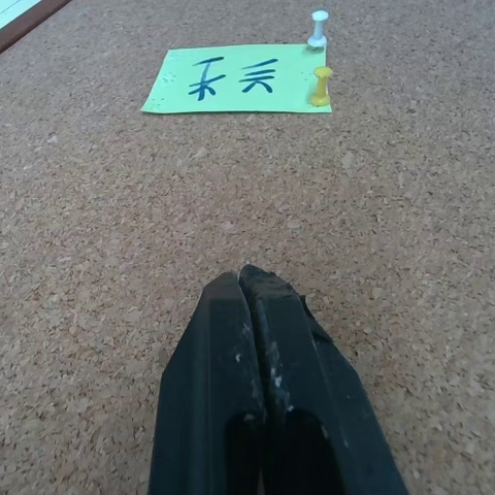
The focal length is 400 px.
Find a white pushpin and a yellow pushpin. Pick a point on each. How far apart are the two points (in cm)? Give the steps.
White pushpin: at (317, 40), depth ~ 17.0 cm
Yellow pushpin: at (319, 98), depth ~ 15.1 cm
Offset in the image plane ~ 3.3 cm
Depth offset = 17.0 - 15.1 = 1.9 cm
Total distance = sqrt(offset in the image plane**2 + depth offset**2) = sqrt(3.3**2 + 1.9**2) = 3.8 cm
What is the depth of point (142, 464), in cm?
8.5
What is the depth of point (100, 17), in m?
0.225
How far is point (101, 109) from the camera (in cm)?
16.7
